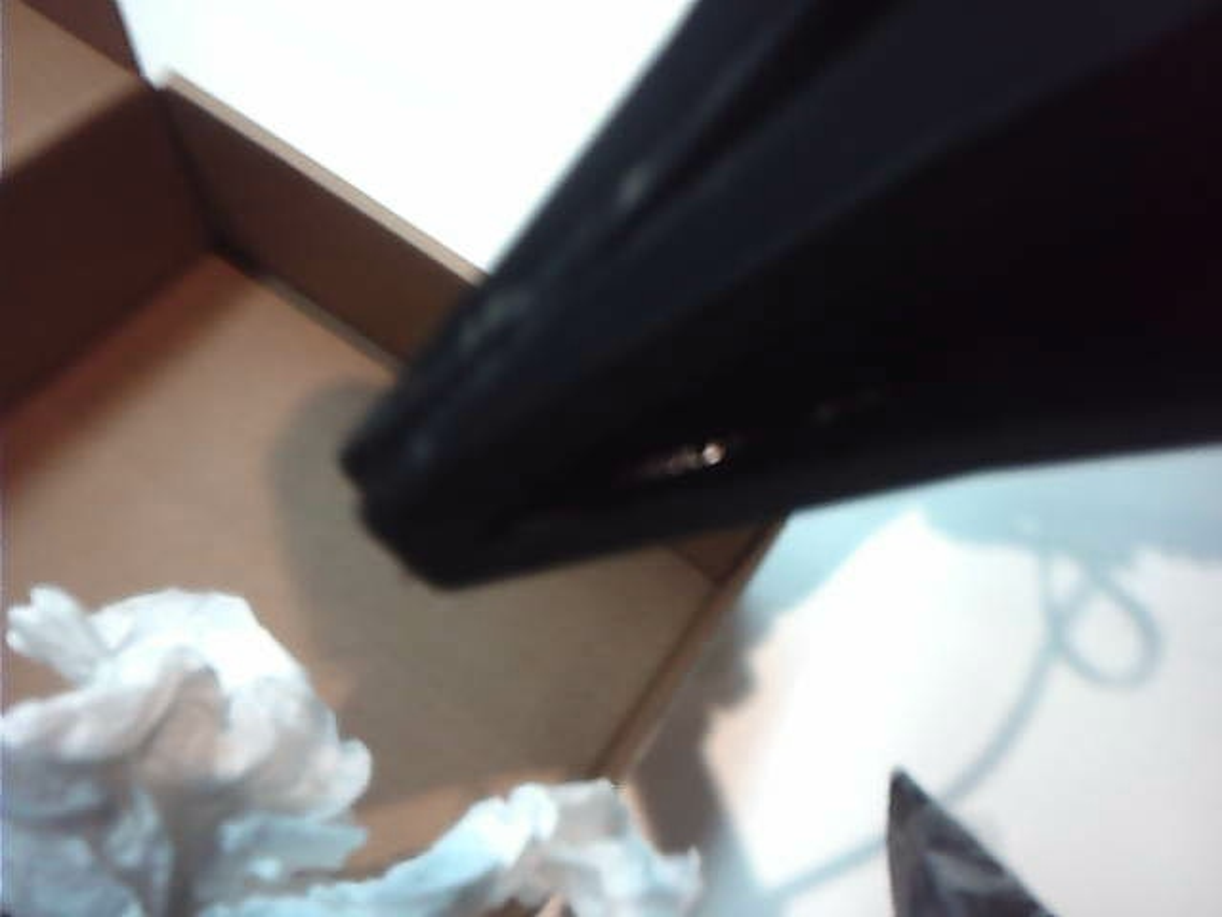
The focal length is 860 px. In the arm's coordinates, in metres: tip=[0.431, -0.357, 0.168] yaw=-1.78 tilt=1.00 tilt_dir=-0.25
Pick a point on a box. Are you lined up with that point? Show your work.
Box: pixel (210, 304)
Spot straight below the gripper: (542, 870)
Offset right in the picture ~ -0.105 m
Offset up in the picture ~ 0.143 m
Picture right, in the arm's axes = (cos(yaw), sin(yaw)) = (cos(-1.78), sin(-1.78)) = (-0.208, -0.978)
Picture up, in the arm's axes = (-sin(yaw), cos(yaw)) = (0.978, -0.208)
Move = offset right * picture right + offset up * picture up = -0.105 * (-0.208, -0.978) + 0.143 * (0.978, -0.208) = (0.162, 0.073) m
Goal = tip + move = (0.431, -0.357) + (0.162, 0.073) = (0.593, -0.284) m
Length of the move = sqrt(0.162**2 + 0.073**2) = 0.178 m
Lined up (within 0.02 m)? 0.178 >= 0.02, so no
